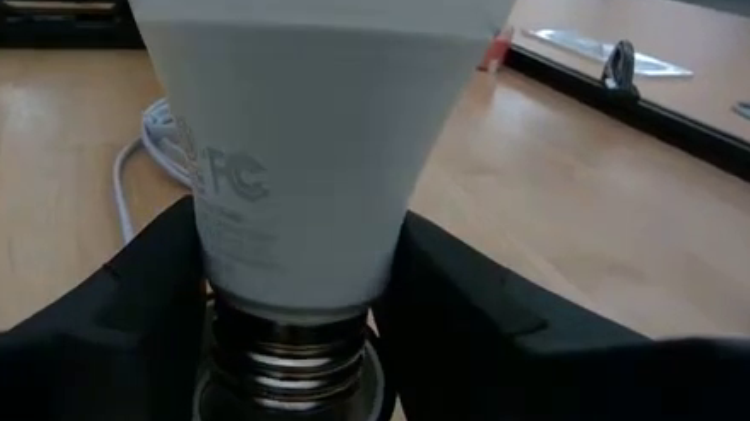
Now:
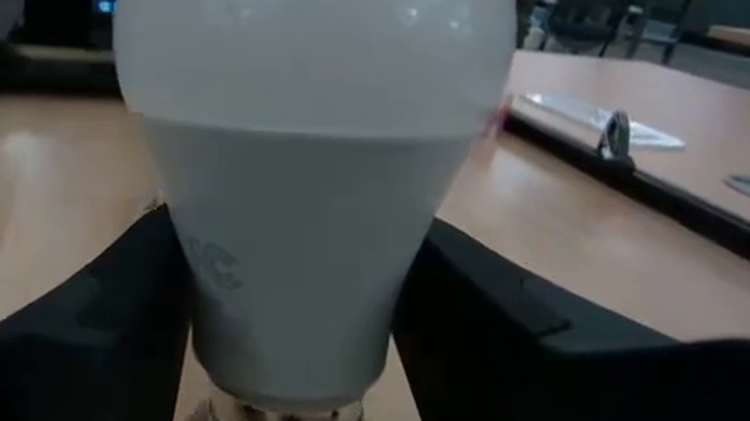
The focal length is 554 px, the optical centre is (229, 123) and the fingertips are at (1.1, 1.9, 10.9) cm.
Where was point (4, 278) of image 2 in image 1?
out of view
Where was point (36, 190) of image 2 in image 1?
[21, 139]
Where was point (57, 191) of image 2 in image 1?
[42, 140]
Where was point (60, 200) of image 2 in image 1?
[46, 148]
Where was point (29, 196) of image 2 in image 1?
[13, 146]
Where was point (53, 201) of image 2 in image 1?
[39, 150]
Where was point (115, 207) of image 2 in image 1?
[102, 152]
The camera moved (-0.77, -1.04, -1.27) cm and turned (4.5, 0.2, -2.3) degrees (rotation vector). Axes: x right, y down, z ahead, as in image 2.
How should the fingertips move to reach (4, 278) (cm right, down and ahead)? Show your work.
Same point in image 1: out of view, so can't triangulate
Depth by eye ≈ 25.6 cm
Right of the camera = (x - centre x) * depth / focal length = (4 - 229) * 25.6 / 554 = -10.4 cm
Down from the camera = (y - centre y) * depth / focal length = (278 - 123) * 25.6 / 554 = 7.2 cm
Offset = (right, down, depth) - fingertips = (-10.4, 7.2, 25.6) - (1.1, 1.9, 10.9) = (-11.5, 5.3, 14.7) cm
Would closing now pinch that exact spot? no
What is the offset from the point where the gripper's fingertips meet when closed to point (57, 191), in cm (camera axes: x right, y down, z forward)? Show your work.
Same point in image 1: (42, 140)
Lens distortion: small
Without the rotation = (42, 140) rotated by (-4.5, -0.2, 2.3) degrees = (37, 176)
Disparity in x = 37 - 57 = -20 px
Pixels from centre = 37 - 229 = -192 px
Depth = (focal length * move right - pixels from centre * move ahead) / disparity = (554 * (-0.77) - (-192) * (-1.27)) / (-20) = (-426.58 - 243.84) / (-20) = -670.42 / (-20) = 33.5 cm
Right of the camera = (x - centre x) * depth / focal length = (57 - 229) * 33.5 / 554 = -10.4 cm
Down from the camera = (y - centre y) * depth / focal length = (191 - 123) * 33.5 / 554 = 4.1 cm
Offset = (right, down, depth) - fingertips = (-10.4, 4.1, 33.5) - (1.1, 1.9, 10.9) = (-11.5, 2.2, 22.6) cm
Would closing now pinch that exact spot? no
